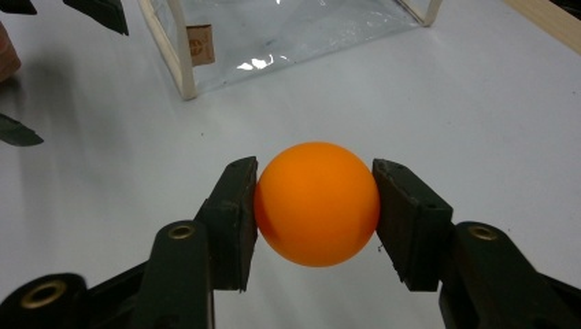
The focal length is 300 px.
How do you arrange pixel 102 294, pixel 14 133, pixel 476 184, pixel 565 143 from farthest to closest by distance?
pixel 565 143 → pixel 476 184 → pixel 14 133 → pixel 102 294

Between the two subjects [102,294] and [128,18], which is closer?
[102,294]

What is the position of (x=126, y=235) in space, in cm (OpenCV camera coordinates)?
(-9.8, 4.3, 17.8)

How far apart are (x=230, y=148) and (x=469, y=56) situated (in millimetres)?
235

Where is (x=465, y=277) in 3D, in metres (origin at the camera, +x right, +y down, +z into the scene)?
(0.036, 0.023, 0.061)

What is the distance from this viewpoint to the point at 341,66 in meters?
0.26

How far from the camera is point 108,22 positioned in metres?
0.17

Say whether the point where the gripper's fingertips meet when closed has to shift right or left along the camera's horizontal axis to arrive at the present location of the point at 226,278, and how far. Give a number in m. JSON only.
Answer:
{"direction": "left", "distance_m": 0.025}

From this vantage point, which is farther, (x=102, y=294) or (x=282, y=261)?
(x=282, y=261)

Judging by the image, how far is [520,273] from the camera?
2.19 inches

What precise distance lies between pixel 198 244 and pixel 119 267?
0.14 m

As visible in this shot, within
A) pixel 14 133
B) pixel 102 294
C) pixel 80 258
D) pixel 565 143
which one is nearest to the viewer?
pixel 102 294

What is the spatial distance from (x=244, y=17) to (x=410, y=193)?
27.4 centimetres

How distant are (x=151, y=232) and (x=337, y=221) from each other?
0.467ft

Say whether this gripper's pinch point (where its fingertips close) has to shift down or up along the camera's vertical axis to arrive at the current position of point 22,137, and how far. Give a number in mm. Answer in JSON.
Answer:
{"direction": "up", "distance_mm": 19}

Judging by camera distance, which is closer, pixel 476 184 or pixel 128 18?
pixel 476 184

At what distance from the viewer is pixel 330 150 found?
89 mm

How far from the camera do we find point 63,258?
169mm

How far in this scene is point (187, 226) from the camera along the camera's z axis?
0.07 meters

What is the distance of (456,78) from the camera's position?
0.26 metres

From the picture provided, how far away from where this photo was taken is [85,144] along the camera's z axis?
0.21 metres

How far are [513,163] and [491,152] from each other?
0.02 meters

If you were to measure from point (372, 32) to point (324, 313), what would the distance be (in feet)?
0.83

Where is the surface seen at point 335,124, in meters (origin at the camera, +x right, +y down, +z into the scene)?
(0.034, -0.031, 0.227)

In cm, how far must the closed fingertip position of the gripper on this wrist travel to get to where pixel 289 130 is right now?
11.5

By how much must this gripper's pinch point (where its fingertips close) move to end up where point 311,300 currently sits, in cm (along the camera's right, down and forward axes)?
(0.3, 6.9, 5.1)

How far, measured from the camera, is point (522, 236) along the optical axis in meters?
0.19
